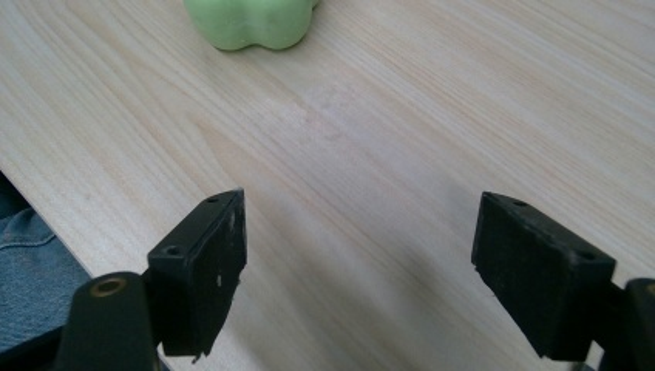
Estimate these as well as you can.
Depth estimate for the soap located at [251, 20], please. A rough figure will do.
14cm

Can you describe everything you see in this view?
My two black gripper fingers are open above a light wood-grain tabletop. A rounded, lobed, pale green object is partly visible at the top edge of the view. At the left, beyond the table's edge, there is some blue denim fabric.

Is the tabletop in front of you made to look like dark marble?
No, the tabletop has a pale wood-grain look.

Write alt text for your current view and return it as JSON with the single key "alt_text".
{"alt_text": "Two black gripper fingers over a light wood-grain table, with a rounded pale green object partly visible at the top edge."}

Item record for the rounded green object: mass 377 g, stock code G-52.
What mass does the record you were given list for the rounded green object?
The record lists its mass as 377 g.

